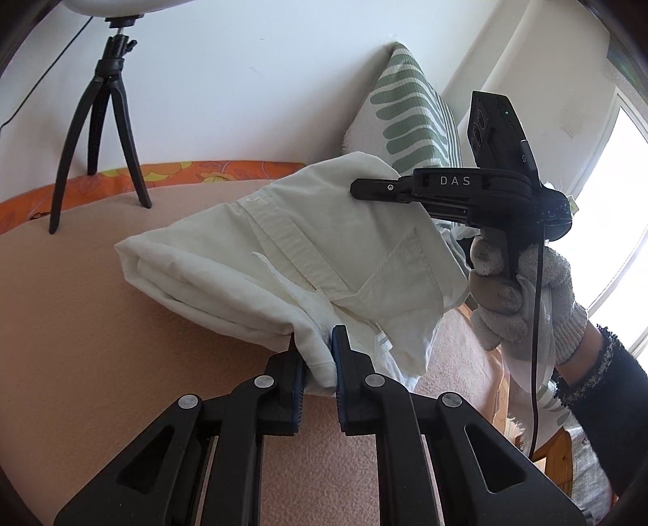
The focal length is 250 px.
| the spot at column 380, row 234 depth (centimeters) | 20 |
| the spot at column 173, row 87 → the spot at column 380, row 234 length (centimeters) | 34 |
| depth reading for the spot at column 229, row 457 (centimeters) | 5 |
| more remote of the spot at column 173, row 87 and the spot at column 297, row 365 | spot at column 173, row 87 |
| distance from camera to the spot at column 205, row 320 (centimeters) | 13 |
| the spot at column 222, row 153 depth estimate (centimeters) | 39 |
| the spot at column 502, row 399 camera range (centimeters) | 28 |
